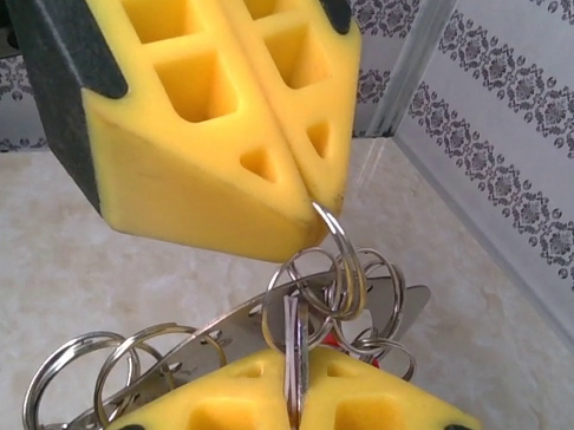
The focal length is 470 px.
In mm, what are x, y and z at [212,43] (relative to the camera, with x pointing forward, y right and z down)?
(71, -12, -27)

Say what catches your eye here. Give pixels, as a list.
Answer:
- flat metal strip (223, 324)
- small split ring (343, 246)

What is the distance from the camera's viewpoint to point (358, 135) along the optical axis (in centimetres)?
93.4

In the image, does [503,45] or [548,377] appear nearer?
[548,377]

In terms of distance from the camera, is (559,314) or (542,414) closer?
(542,414)

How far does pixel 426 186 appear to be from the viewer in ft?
2.560

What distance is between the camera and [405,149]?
880 mm

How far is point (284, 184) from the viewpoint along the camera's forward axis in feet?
0.237

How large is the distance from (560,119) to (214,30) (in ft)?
2.197

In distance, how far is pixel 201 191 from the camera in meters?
0.072

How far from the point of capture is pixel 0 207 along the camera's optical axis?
54.2 centimetres

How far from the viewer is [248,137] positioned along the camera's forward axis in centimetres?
7.1

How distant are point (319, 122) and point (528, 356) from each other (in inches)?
23.54

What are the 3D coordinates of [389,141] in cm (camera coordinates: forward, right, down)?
(85.5, 18.9, -13.7)

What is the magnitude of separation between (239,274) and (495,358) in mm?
321

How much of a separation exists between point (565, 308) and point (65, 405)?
2.021ft

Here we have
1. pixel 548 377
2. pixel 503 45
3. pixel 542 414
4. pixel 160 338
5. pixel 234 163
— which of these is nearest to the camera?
pixel 234 163

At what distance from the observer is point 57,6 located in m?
0.063
